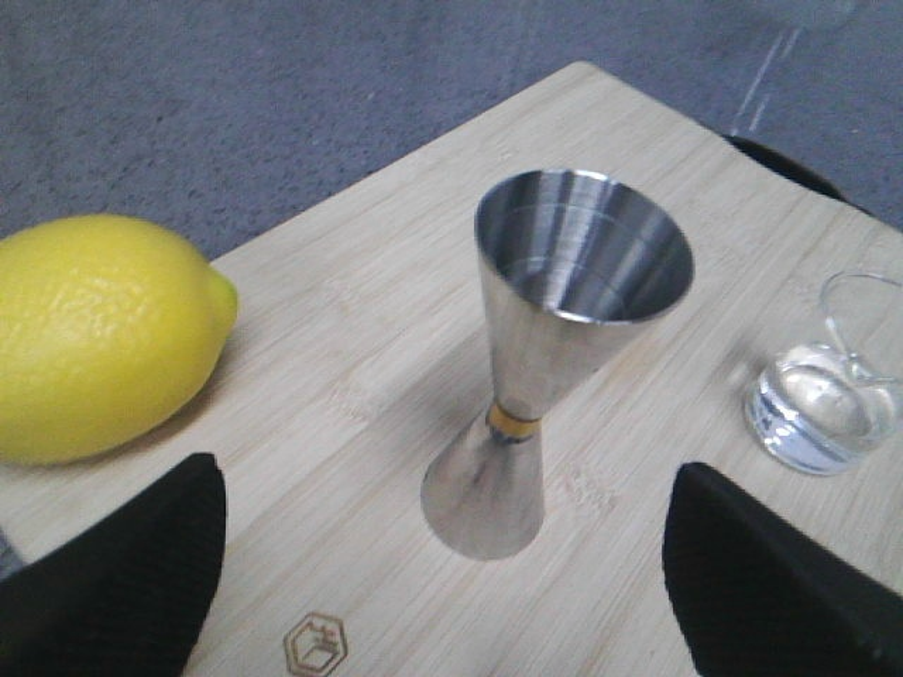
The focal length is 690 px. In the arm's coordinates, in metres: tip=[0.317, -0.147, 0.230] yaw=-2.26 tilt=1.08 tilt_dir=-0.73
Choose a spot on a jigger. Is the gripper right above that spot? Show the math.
Jigger: pixel (584, 261)
Going straight down, the gripper lands at: (402, 675)
Offset right in the picture ≈ 0.031 m
Offset up in the picture ≈ 0.064 m
Picture right, in the arm's axes = (cos(yaw), sin(yaw)) = (cos(-2.26), sin(-2.26)) = (-0.636, -0.772)
Picture up, in the arm's axes = (-sin(yaw), cos(yaw)) = (0.772, -0.636)
Move = offset right · picture right + offset up · picture up = 0.031 · (-0.636, -0.772) + 0.064 · (0.772, -0.636) = (0.030, -0.065) m
New position = tip + move = (0.317, -0.147) + (0.030, -0.065) = (0.347, -0.212) m
Length of the move = √(0.030² + (-0.065)²) = 0.072 m
Lined up (within 0.02 m)? 0.072 ≥ 0.02, so no
